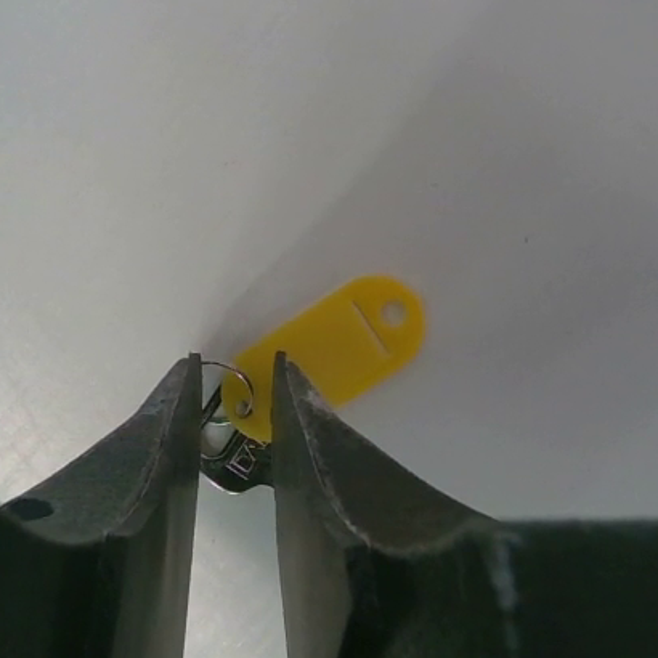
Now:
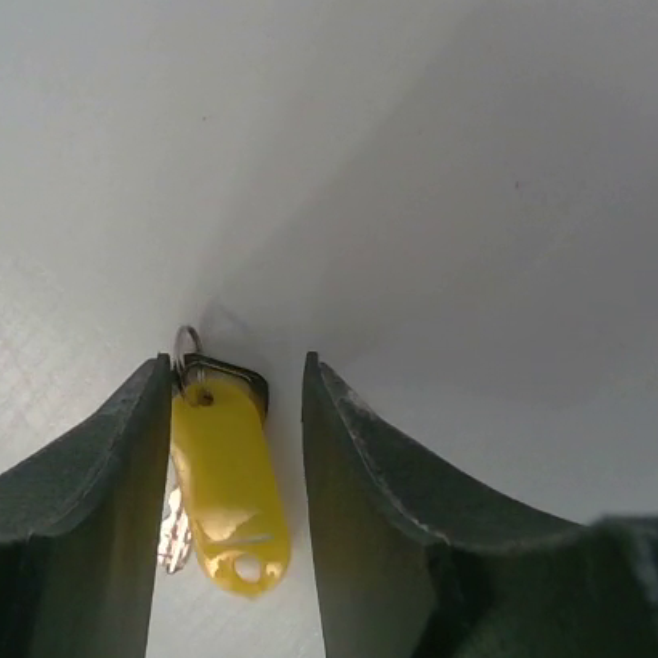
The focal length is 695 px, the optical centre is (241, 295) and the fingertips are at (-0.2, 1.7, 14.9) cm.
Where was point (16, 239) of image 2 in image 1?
[28, 278]
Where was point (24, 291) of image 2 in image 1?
[35, 331]
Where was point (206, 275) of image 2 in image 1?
[212, 310]
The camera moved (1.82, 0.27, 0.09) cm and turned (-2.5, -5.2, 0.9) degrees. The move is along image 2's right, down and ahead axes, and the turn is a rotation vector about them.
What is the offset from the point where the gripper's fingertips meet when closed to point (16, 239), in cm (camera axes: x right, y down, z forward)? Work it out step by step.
In image 1: (28, 278)
Lens distortion: small
Corrected for the turn = (28, 278) rotated by (2.5, 5.2, -0.9) degrees = (95, 251)
Parallax in x = 95 - 16 = 79 px
Pixels from centre = 95 - 241 = -146 px
Depth = (focal length × move right - pixels from centre × move ahead) / parallax = (695 × 1.82 - (-146) × 0.09) / 79 = (1264.9 - (-13.14)) / 79 = 1278.04 / 79 = 16.2 cm
Right of the camera = (x - centre x) × depth / focal length = (16 - 241) × 16.2 / 695 = -5.2 cm
Down from the camera = (y - centre y) × depth / focal length = (239 - 295) × 16.2 / 695 = -1.3 cm
Offset = (right, down, depth) - fingertips = (-5.2, -1.3, 16.2) - (-0.2, 1.7, 14.9) = (-5.0, -3.0, 1.3) cm
If I closed now, would that point be between the fingertips? no
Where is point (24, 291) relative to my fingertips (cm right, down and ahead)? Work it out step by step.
In image 1: (35, 331)
Lens distortion: small
Corrected for the turn = (35, 331) rotated by (2.5, 5.2, -0.9) degrees = (103, 303)
Parallax in x = 103 - 24 = 79 px
Pixels from centre = 103 - 241 = -138 px
Depth = (focal length × move right - pixels from centre × move ahead) / parallax = (695 × 1.82 - (-138) × 0.09) / 79 = (1264.9 - (-12.42)) / 79 = 1277.32 / 79 = 16.2 cm
Right of the camera = (x - centre x) × depth / focal length = (24 - 241) × 16.2 / 695 = -5.1 cm
Down from the camera = (y - centre y) × depth / focal length = (291 - 295) × 16.2 / 695 = -0.1 cm
Offset = (right, down, depth) - fingertips = (-5.1, -0.1, 16.2) - (-0.2, 1.7, 14.9) = (-4.9, -1.8, 1.3) cm
If I closed now, would that point be between the fingertips? no
